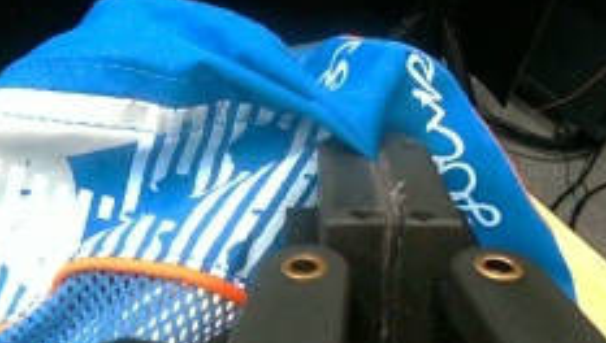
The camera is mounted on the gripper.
Straight-line distance, point column 578, row 29 to point column 573, row 326?
1. 1.53 m 2. 3.22 m
Answer: 1
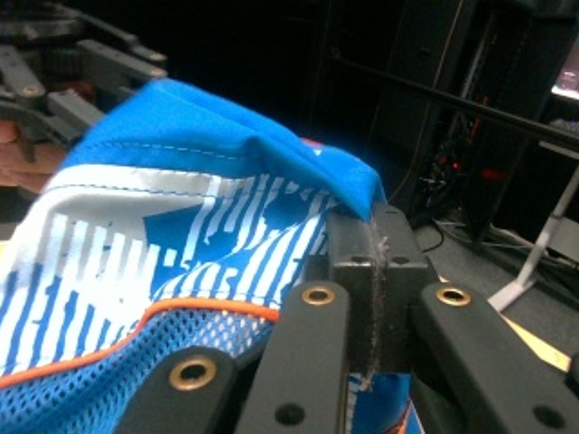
Straight-line distance, point column 382, row 277 to point column 205, row 40?
1. 1.38 m 2. 2.80 m
Answer: 1
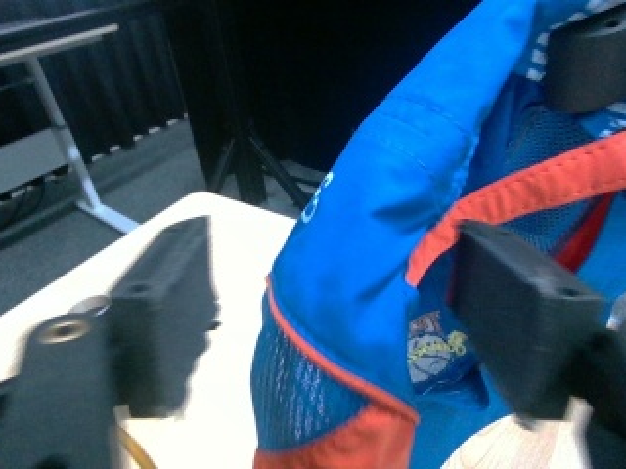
Straight-line distance, point column 137, row 337 to point column 38, row 79?
1. 1.73 m 2. 0.44 m 3. 0.88 m 4. 0.22 m
Answer: 1
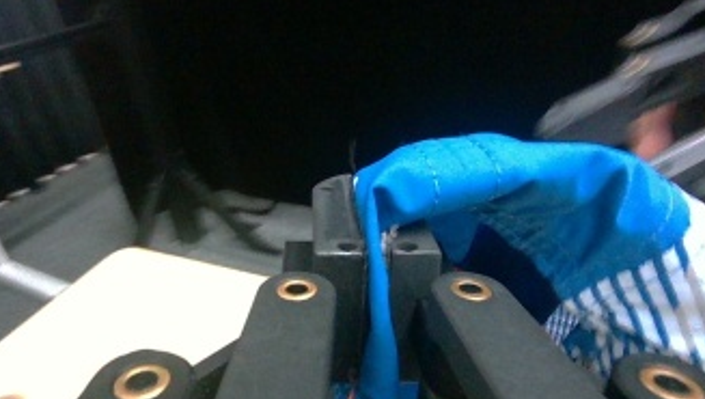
Straight-line distance, point column 361, row 67 to point column 585, row 83?
1. 0.35 m 2. 0.55 m
Answer: 2
